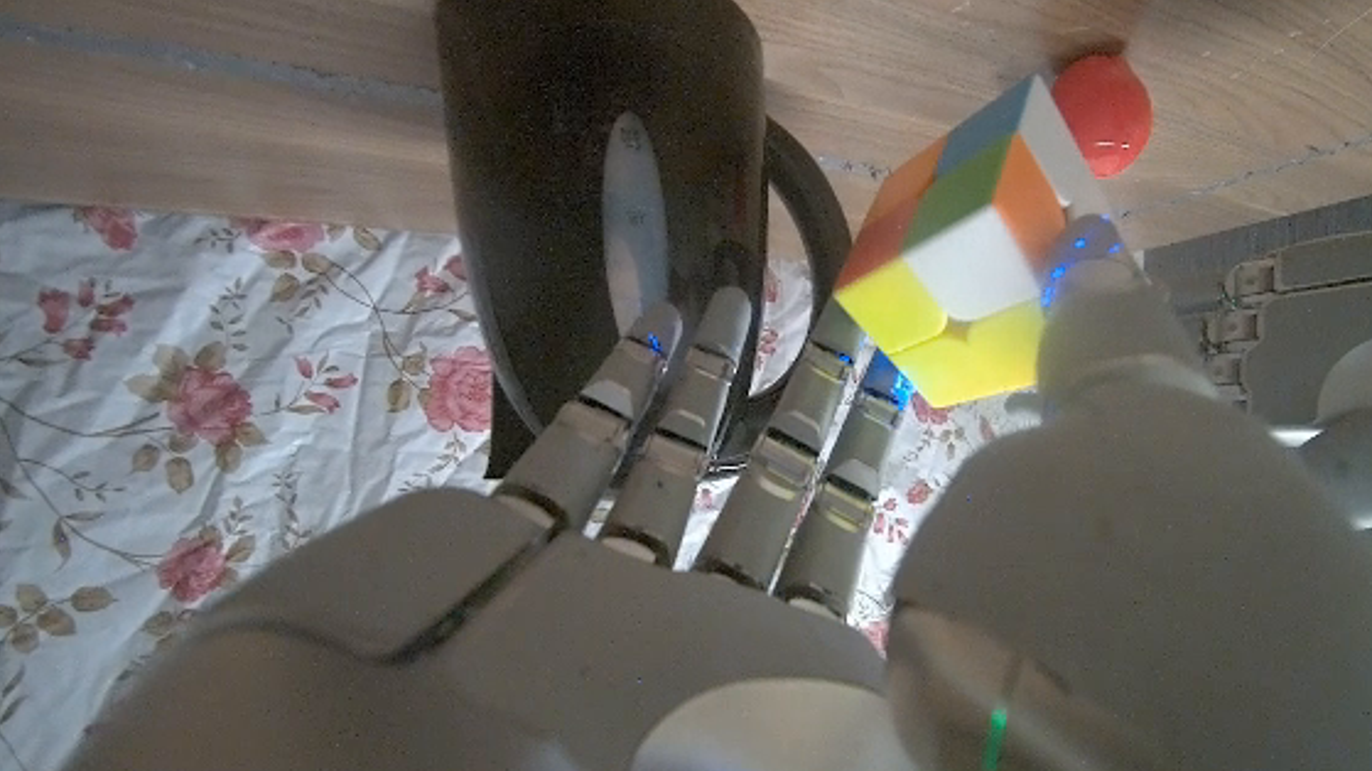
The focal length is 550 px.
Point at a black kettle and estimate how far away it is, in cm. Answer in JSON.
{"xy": [622, 151], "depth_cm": 21.7}
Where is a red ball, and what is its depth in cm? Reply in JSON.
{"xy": [1100, 94], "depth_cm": 29.4}
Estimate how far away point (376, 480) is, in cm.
51.2
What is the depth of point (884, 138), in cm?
38.7
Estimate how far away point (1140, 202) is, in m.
0.553
